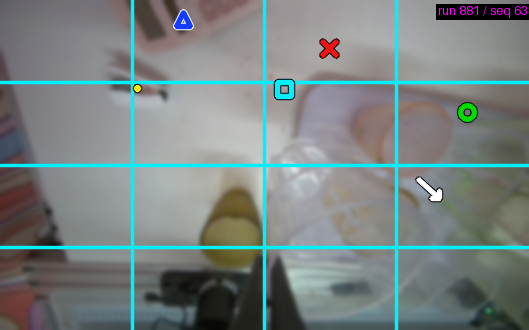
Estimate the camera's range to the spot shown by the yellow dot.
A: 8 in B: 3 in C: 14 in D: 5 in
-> A
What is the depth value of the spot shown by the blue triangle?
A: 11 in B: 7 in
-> B
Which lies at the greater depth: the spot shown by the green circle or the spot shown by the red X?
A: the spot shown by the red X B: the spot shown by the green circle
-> B
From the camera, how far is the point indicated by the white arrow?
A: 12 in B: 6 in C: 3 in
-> A
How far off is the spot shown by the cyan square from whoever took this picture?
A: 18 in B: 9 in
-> B
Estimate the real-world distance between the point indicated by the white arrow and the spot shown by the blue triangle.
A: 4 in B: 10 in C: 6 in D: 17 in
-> D
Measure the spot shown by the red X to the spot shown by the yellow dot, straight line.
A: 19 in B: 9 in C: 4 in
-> B
